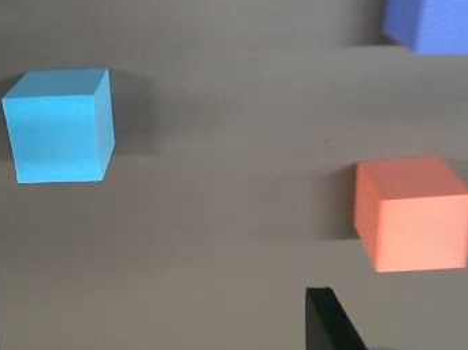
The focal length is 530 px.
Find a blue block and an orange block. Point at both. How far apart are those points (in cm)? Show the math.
Blue block: pixel (59, 110), depth ≈ 33.5 cm
Orange block: pixel (415, 207), depth ≈ 36.0 cm
Offset across the image ≈ 24.5 cm
Depth offset = 36.0 - 33.5 = 2.5 cm
Total distance = sqrt(offset across the image^2 + depth offset^2) = sqrt(24.5^2 + 2.5^2) = 24.6 cm
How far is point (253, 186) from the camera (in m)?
0.425
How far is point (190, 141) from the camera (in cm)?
41.3
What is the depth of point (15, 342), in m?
0.490
